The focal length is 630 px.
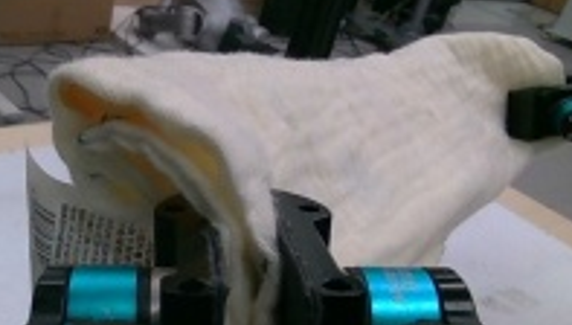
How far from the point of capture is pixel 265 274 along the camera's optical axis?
0.316 feet

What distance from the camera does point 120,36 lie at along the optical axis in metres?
2.689

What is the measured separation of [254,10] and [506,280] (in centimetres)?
325.5

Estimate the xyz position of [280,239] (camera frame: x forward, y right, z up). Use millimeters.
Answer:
(98, -1, -12)

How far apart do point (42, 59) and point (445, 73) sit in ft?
7.528

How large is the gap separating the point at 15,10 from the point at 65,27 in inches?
9.09

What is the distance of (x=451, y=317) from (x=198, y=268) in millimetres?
33

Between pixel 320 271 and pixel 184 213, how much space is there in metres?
0.031

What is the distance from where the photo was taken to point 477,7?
5.007 meters

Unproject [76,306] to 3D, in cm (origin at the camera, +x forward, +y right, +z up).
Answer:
(7.8, -2.7, -1.9)

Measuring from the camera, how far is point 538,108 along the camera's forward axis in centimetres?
31.5

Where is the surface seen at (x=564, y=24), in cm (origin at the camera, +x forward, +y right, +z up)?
(491.9, 191.3, 95.2)

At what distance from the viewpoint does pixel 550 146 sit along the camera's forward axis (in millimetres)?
327

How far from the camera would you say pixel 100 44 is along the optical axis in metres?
2.606

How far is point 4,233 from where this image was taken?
377 mm

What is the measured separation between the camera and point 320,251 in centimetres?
9.1

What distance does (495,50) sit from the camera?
12.48 inches

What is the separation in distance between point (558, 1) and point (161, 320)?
5.808 meters
